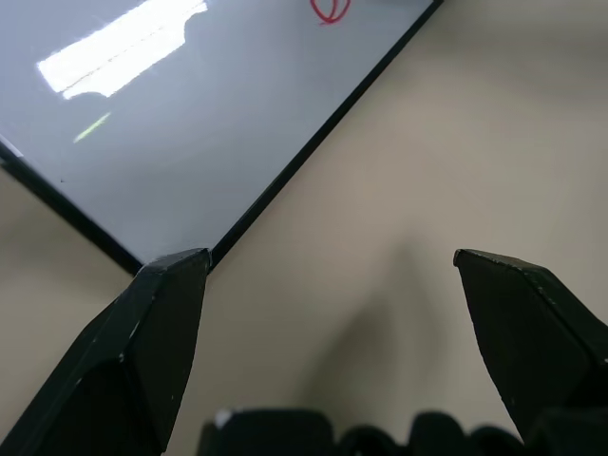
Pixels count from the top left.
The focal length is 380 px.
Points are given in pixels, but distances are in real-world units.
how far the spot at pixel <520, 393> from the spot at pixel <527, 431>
About 0.007m.
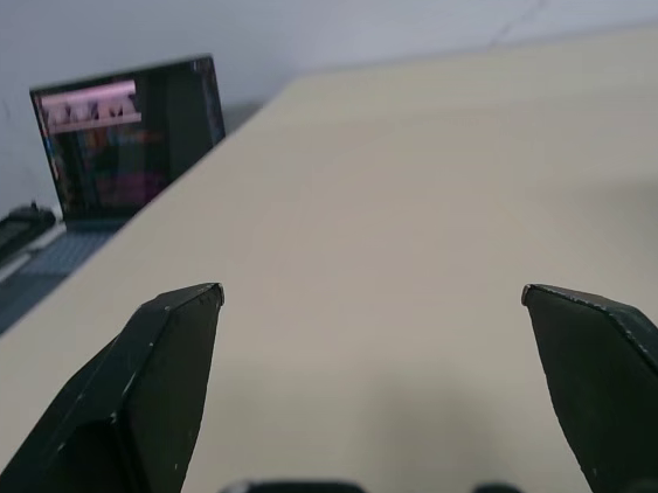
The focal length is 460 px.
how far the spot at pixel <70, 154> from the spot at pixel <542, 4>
About 0.827m.
